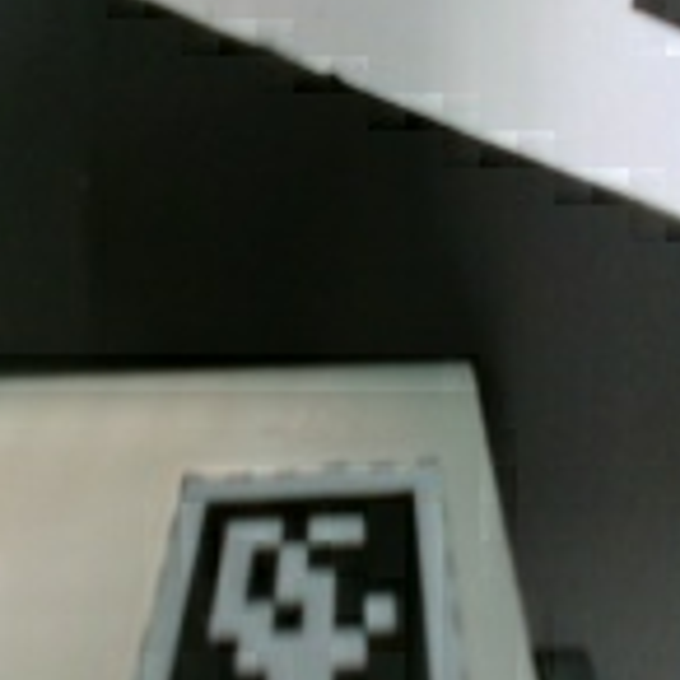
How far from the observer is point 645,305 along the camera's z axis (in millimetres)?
85

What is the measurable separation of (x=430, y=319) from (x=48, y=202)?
44 mm

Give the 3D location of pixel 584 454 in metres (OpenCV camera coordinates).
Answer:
(0.030, 0.008, 0.089)

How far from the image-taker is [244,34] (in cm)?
8.0

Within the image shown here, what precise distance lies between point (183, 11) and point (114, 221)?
0.053ft

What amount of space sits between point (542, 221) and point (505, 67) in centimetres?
1.1

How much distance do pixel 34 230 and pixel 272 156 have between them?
0.028 m

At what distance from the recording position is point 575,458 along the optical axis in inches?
3.51

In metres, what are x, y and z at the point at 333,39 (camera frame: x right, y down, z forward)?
(-0.001, -0.018, 0.079)

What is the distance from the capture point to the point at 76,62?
81 mm

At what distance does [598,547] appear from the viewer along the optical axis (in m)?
0.092

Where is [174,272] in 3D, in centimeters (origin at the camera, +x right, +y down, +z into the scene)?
(-1.9, -0.4, 8.6)

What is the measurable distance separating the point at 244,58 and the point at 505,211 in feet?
0.101

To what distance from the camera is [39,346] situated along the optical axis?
8.9cm

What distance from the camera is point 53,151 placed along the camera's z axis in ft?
0.275

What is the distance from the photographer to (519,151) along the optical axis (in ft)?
0.266

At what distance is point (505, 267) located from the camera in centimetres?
8.4
